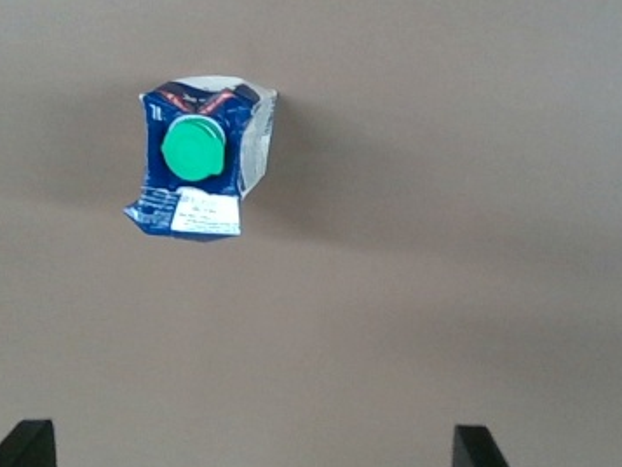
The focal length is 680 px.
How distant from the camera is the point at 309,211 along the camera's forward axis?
0.564m

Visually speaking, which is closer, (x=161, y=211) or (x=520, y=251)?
(x=161, y=211)

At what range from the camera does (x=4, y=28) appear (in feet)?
1.713

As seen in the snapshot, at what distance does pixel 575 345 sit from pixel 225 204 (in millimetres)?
375

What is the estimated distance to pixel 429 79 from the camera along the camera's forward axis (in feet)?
1.751

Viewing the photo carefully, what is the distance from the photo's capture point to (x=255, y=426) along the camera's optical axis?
62.0 cm

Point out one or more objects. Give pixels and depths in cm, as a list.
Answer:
- milk (196, 162): 36.4 cm

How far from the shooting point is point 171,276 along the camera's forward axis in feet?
1.903

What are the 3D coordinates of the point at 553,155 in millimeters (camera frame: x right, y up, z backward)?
(199, 64, -551)

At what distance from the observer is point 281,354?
60.0 centimetres

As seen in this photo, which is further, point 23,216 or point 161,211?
point 23,216

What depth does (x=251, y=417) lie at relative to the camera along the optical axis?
2.026ft

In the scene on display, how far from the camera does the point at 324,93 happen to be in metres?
0.537

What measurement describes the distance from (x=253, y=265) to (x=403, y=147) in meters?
0.161

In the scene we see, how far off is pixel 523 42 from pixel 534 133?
0.073m

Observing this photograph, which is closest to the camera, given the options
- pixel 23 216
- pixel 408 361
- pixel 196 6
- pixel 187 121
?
pixel 187 121

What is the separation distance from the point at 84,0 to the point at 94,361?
0.308m

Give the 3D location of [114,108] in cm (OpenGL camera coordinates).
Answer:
(-16.0, 10.1, -54.0)
